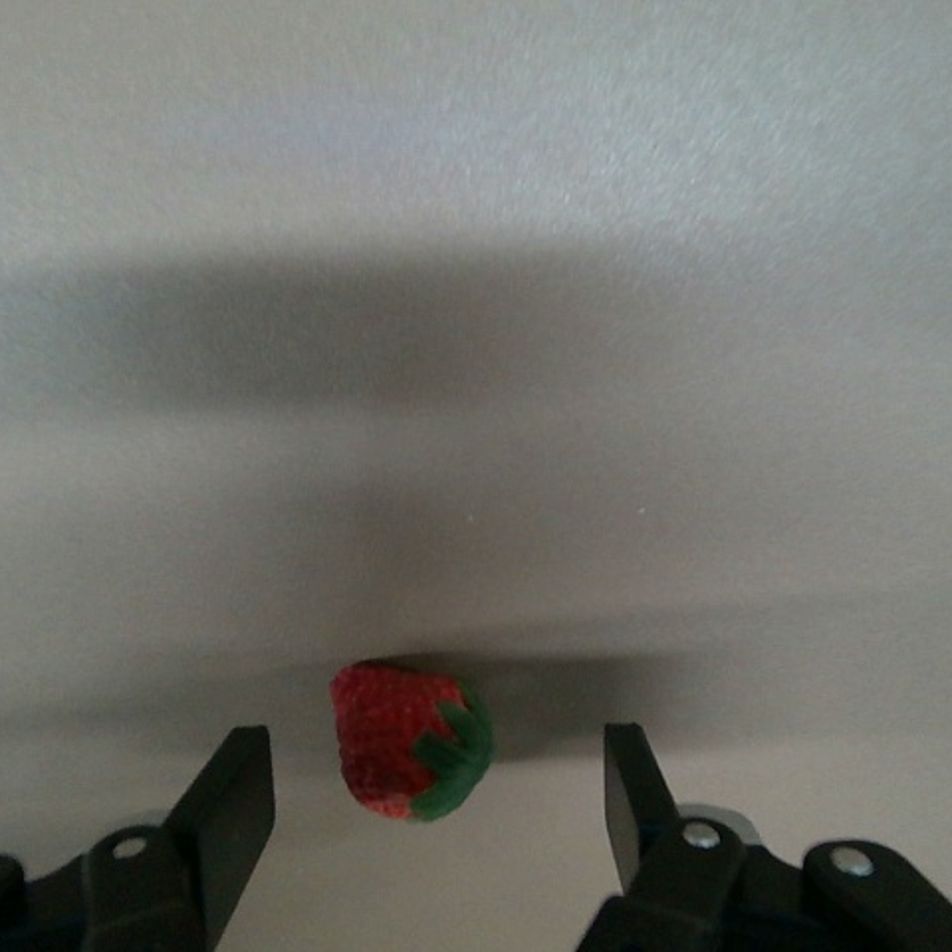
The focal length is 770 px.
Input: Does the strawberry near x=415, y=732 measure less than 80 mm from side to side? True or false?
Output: true
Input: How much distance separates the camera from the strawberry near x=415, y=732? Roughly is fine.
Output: 0.16 m
